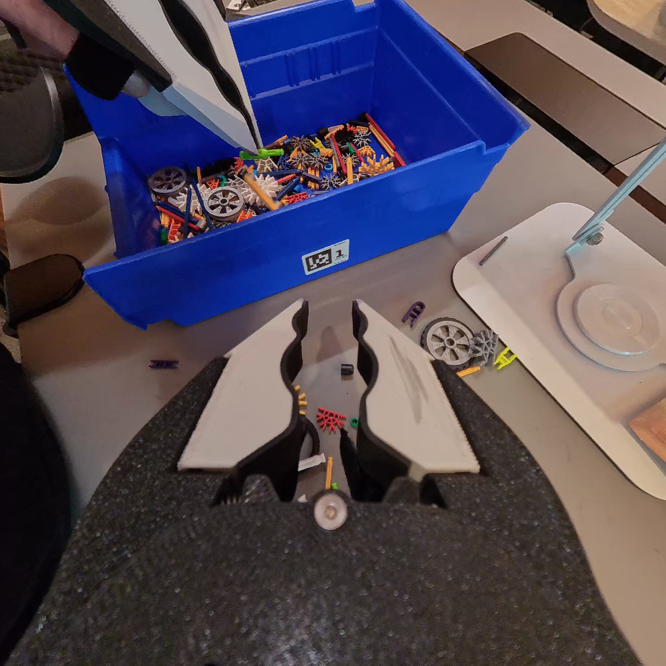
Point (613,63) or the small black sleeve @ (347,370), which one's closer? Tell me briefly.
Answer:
The small black sleeve @ (347,370), it seems.
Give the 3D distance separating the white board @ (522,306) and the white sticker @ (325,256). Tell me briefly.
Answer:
Close to 17.5 cm.
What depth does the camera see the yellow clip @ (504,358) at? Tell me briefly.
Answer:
Somewhere near 22.2 cm.
